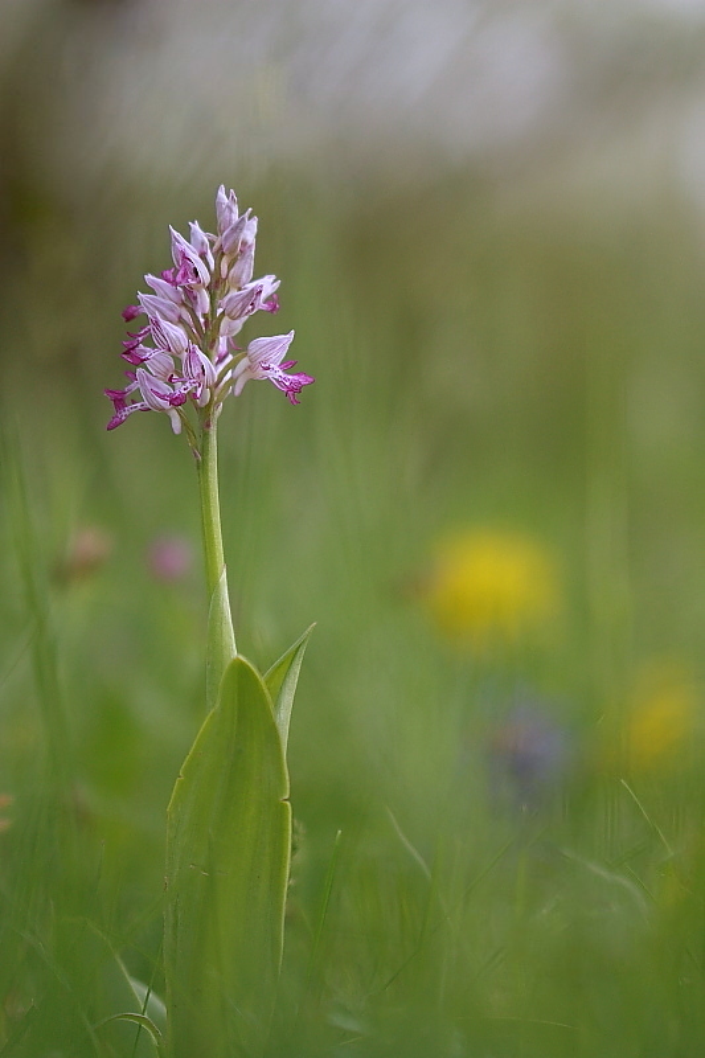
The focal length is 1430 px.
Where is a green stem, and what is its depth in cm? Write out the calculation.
Location: (213, 565)
Endpoints: (208, 422), (213, 702)
Span in pixels = √((213 - 208)² + (702 - 422)²) = 280 px
Actual span ≈ 7.1 cm
Distance from the camera = focal length · actual span / span in pixels = 1430 · 7.1 / 280 = 36.3 cm
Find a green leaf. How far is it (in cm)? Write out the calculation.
Location: (218, 640)
Endpoints: (209, 710), (224, 566)
Span in pixels = √((224 - 209)² + (710 - 566)²) = 145 px
Actual span ≈ 3.6 cm
Distance from the camera = focal length · actual span / span in pixels = 1430 · 3.6 / 145 = 35.5 cm
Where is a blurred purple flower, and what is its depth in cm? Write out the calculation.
Location: (529, 754)
Endpoints: (525, 807), (532, 702)
Span in pixels = √((532 - 525)² + (807 - 702)²) = 105 px
Actual span ≈ 3.8 cm
Distance from the camera = focal length · actual span / span in pixels = 1430 · 3.8 / 105 = 51.8 cm
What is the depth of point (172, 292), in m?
0.379
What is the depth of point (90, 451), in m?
0.694
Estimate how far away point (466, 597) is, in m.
0.739
